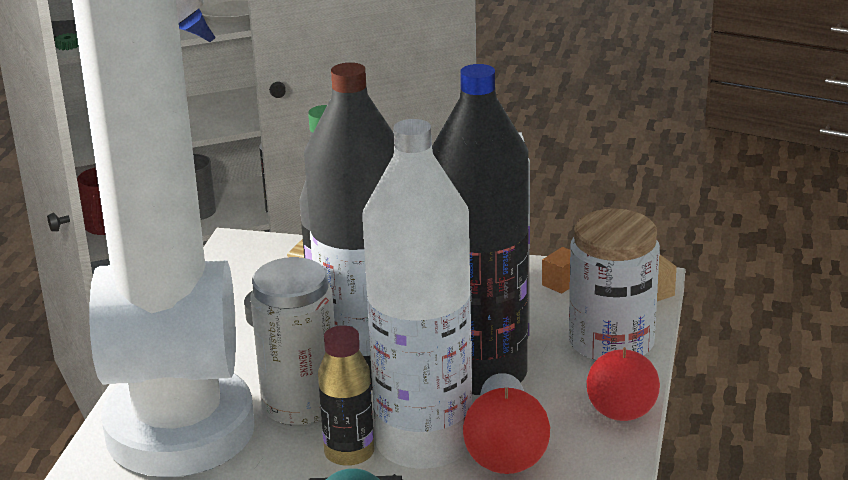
Operator: depth of pixel (753,156)
Report lengths in meters. Answer in JSON.
Robot: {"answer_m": 3.3}
Operator: depth of pixel (187,466)
Report lengths in meters. Answer in JSON.
Robot: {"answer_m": 1.3}
Operator: depth of the bottle at (345,398)
Report lengths in meters. Answer in JSON.
Robot: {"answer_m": 1.3}
Operator: depth of the block at (557,270)
Report lengths in meters. Answer in JSON.
Robot: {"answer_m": 1.6}
Operator: depth of the jar at (291,336)
Report lengths in meters. Answer in JSON.
Robot: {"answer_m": 1.3}
Operator: depth of pixel (374,61)
Report lengths in meters. Answer in JSON.
Robot: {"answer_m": 2.6}
Operator: I'd like to know how much farther pixel (604,69) is than pixel (100,361) from where the camera is. Report lengths in meters. Answer in JSON.
Robot: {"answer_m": 2.4}
